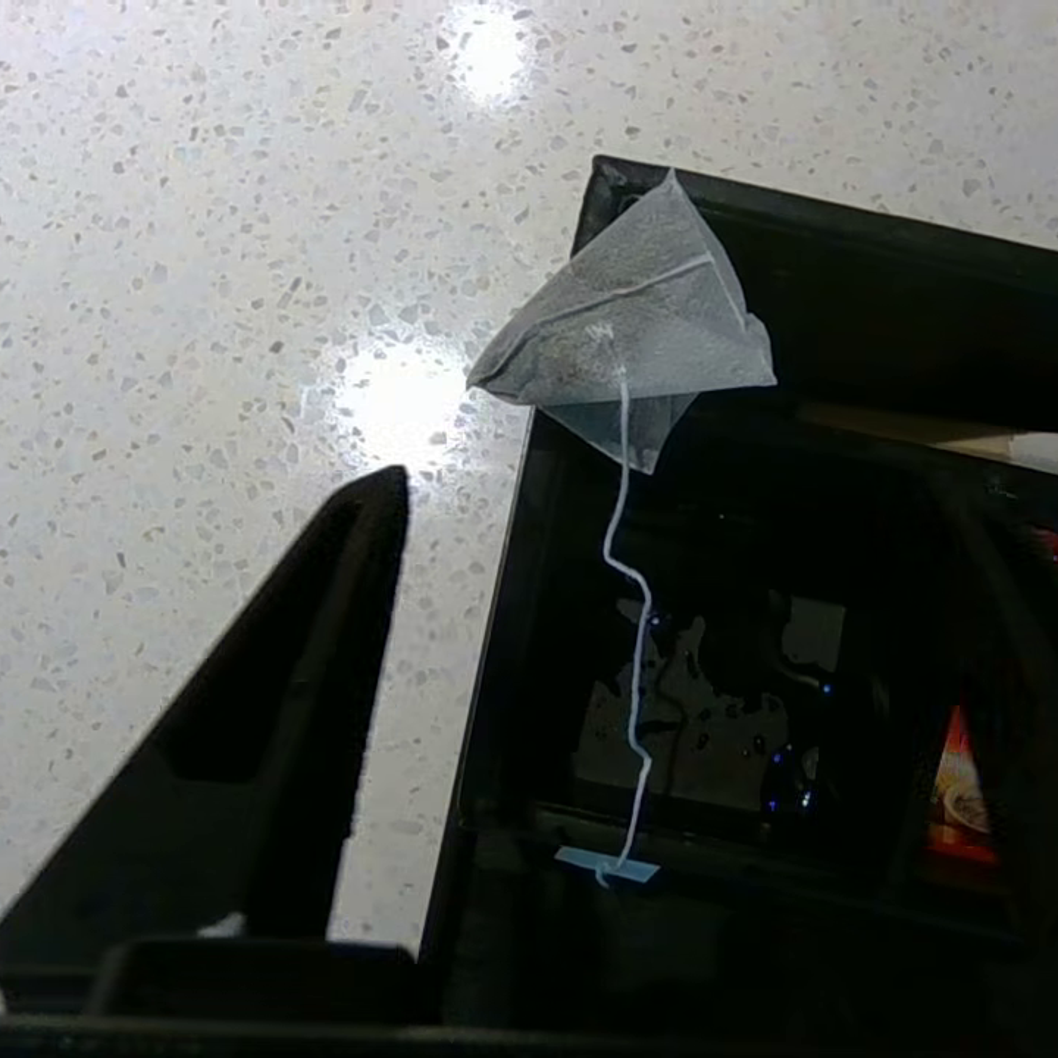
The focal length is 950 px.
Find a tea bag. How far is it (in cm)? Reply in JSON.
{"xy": [638, 321], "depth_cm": 14.6}
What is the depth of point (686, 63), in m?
0.265
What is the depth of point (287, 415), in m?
0.248
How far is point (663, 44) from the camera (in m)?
0.266
